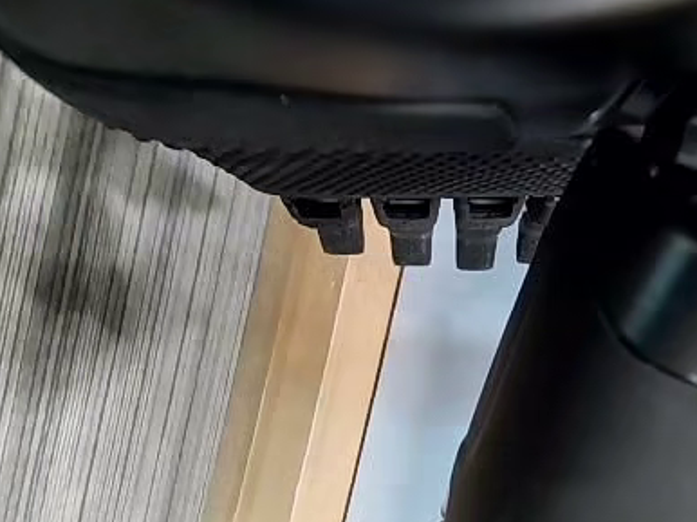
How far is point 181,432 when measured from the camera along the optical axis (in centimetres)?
62.1

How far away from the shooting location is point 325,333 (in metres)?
0.528

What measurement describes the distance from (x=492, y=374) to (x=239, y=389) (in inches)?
22.92

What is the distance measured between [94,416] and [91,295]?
119 mm

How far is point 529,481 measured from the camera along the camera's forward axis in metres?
0.073

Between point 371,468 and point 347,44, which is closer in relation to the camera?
point 347,44

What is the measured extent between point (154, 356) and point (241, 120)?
57.6 cm

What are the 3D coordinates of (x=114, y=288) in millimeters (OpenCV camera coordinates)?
(-219, 28, 581)

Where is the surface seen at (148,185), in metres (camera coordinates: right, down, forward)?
(-0.188, -0.072, 0.590)

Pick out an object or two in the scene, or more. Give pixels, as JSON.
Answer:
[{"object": "box wall", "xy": [425, 392]}]

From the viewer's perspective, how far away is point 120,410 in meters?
0.592

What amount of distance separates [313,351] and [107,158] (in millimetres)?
260

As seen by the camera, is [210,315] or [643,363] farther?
[210,315]

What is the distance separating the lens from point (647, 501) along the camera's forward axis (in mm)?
64

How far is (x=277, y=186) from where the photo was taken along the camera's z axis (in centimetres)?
10.6

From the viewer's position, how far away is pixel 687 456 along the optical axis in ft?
0.198

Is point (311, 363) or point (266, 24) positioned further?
point (311, 363)

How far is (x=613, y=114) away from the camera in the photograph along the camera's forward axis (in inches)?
2.29
